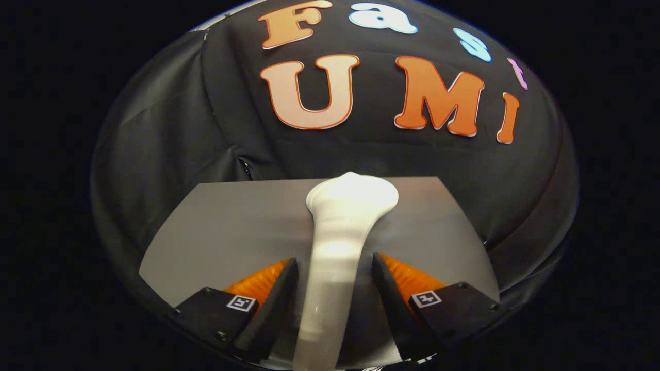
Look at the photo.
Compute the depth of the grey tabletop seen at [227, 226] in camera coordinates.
About 20.0 cm.
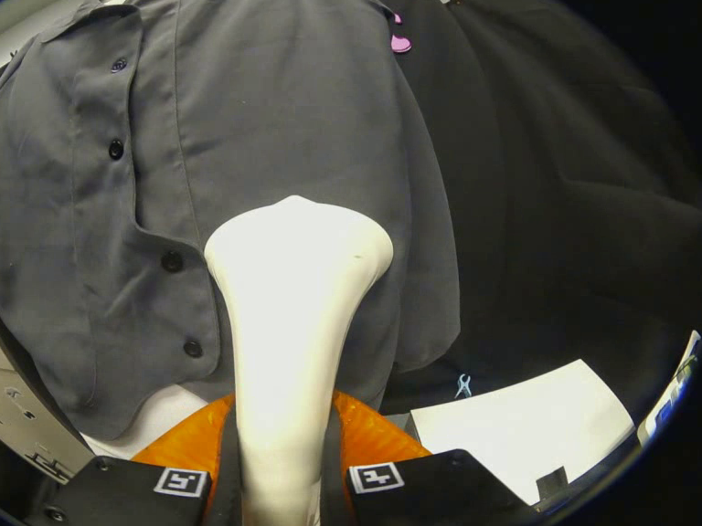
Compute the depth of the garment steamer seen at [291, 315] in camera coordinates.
About 11.5 cm.
